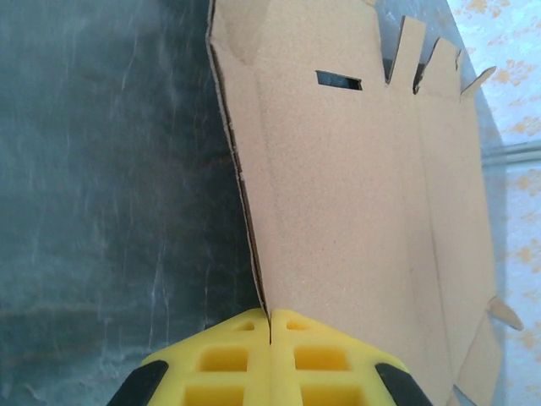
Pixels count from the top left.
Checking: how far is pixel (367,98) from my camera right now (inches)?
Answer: Maybe 8.5 inches.
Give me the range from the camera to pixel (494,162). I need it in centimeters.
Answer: About 53.2 centimeters from the camera.
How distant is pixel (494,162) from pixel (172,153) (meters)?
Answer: It comes to 0.577 meters.
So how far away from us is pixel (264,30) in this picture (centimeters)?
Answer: The camera is 15.5 centimeters from pixel (264,30).
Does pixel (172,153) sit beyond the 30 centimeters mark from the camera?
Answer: No.
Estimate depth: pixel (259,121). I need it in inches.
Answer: 5.9 inches.
